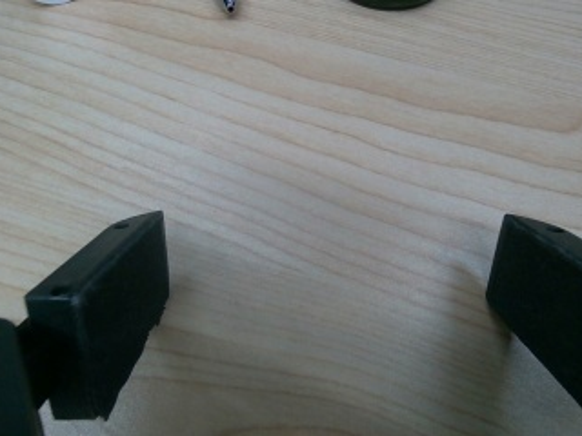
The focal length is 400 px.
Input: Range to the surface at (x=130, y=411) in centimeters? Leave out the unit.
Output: 9.2
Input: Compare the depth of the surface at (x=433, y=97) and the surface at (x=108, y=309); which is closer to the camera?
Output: surface at (x=108, y=309)
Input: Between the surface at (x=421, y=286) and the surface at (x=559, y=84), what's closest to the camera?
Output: surface at (x=421, y=286)
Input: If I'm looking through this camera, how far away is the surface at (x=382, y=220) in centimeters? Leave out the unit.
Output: 11.1
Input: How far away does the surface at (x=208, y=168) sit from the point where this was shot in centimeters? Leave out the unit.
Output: 11.8
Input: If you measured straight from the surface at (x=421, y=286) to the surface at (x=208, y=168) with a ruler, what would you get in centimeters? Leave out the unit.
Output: 6.9
